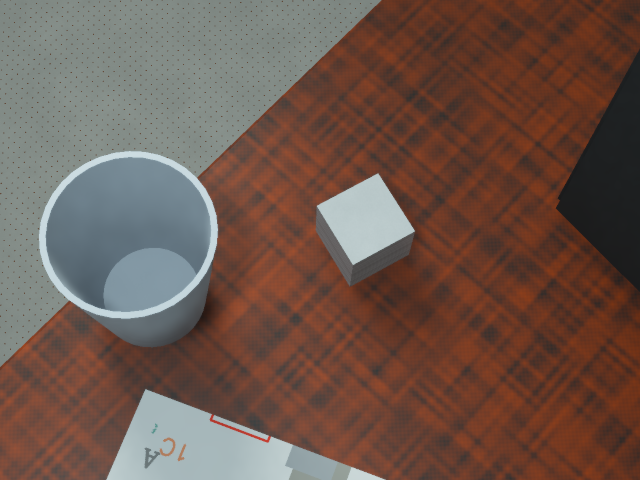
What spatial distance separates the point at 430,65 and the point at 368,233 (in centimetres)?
12.8

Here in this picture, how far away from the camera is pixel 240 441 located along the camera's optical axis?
590 mm

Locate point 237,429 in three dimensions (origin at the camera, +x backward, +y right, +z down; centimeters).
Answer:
(-59.2, -4.1, 9.3)

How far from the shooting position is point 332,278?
645 millimetres

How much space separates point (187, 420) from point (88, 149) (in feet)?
3.620

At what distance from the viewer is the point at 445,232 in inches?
25.80

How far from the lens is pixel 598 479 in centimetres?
61.2

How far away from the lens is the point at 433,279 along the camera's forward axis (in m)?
0.646

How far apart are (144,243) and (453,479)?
0.664 ft

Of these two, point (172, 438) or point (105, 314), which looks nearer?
point (105, 314)

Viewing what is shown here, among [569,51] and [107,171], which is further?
[569,51]

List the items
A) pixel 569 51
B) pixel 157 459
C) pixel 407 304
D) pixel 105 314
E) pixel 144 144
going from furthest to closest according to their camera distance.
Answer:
pixel 144 144 → pixel 569 51 → pixel 407 304 → pixel 157 459 → pixel 105 314

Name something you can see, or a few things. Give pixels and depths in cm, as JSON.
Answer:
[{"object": "cup", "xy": [132, 245], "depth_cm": 63.8}]

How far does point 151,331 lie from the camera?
579 mm

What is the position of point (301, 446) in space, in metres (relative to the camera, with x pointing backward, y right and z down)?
(-0.615, -0.009, 0.105)

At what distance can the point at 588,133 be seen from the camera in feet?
2.221

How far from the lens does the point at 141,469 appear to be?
23.02 inches

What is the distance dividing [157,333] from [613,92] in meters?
0.295
